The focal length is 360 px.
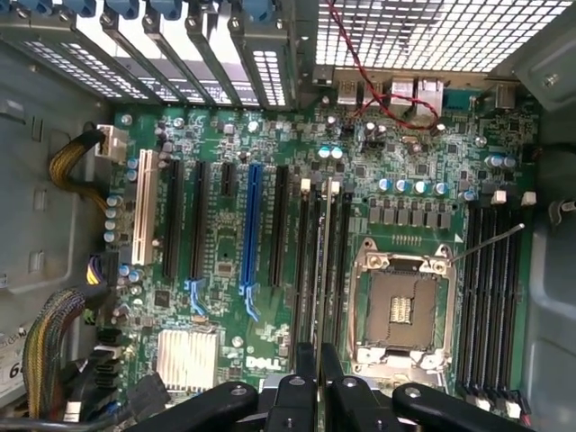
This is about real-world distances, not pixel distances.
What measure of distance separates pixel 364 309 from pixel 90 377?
21.7 cm

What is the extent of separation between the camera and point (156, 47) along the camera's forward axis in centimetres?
18.3

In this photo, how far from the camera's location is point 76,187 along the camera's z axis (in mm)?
241

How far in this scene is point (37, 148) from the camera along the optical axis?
21.3 cm

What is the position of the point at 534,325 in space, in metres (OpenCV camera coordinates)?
(0.178, 0.076, 0.253)

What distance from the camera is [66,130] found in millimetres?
237

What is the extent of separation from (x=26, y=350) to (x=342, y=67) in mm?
254

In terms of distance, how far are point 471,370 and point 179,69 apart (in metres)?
0.29

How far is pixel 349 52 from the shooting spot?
0.710ft

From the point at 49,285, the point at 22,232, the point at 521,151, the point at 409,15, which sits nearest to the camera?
the point at 409,15

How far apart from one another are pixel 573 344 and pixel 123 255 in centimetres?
31.3

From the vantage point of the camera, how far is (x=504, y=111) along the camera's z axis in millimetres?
248

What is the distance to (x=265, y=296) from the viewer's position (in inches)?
10.73

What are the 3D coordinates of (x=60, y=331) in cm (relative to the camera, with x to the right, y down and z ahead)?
(-12.9, 6.3, 19.9)

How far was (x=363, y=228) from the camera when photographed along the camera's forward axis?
26.8 centimetres

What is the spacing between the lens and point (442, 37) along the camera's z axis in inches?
7.41

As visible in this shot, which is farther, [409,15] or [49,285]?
[49,285]

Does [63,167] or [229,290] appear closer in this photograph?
[63,167]

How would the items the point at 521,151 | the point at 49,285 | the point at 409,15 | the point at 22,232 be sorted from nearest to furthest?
1. the point at 409,15
2. the point at 22,232
3. the point at 49,285
4. the point at 521,151

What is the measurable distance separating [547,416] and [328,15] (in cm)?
28.5

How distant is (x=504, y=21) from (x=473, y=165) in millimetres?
114

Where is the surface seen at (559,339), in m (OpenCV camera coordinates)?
(0.177, 0.078, 0.228)

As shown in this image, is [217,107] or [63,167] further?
[217,107]
